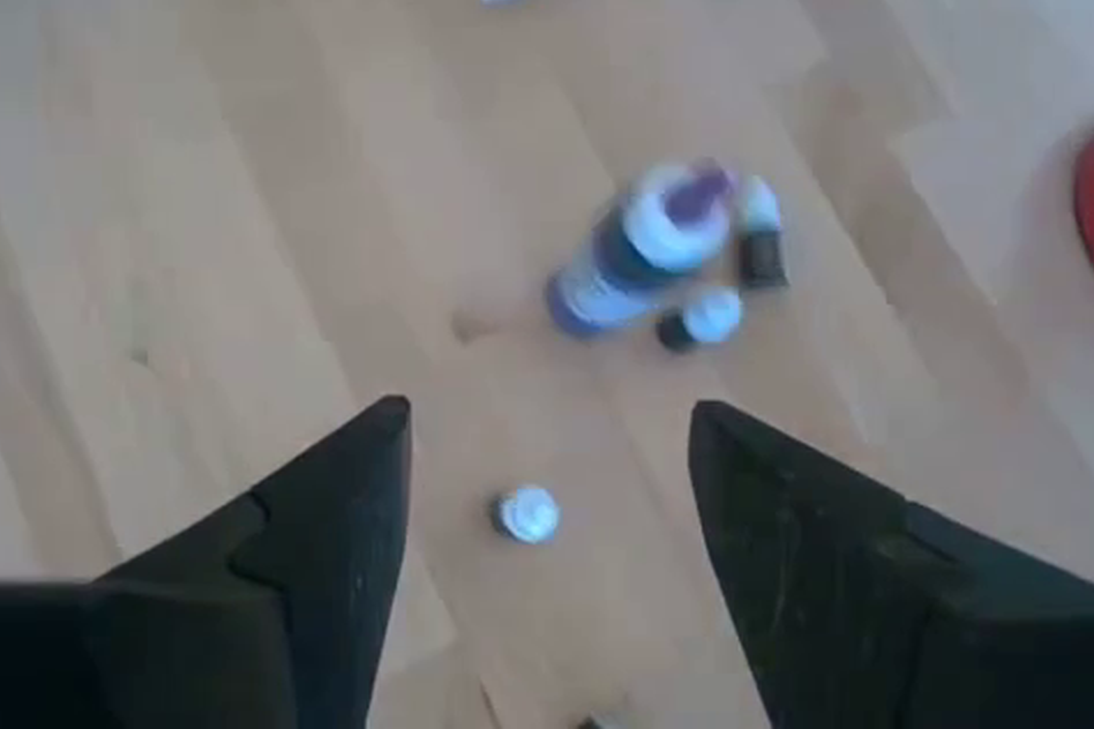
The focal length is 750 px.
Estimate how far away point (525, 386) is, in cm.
29.6
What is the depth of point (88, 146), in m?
0.289
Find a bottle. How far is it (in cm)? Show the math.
Pixel: (661, 231)
Opposite edges: (609, 211), (675, 283)
Span in pixels = sqrt((675 - 609)^2 + (283 - 211)^2) = 98 px
Physical span: about 3.1 cm
Depth = focal length * physical span / span in pixels = 750 * 3.1 / 98 = 23.7 cm
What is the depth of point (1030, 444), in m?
0.331
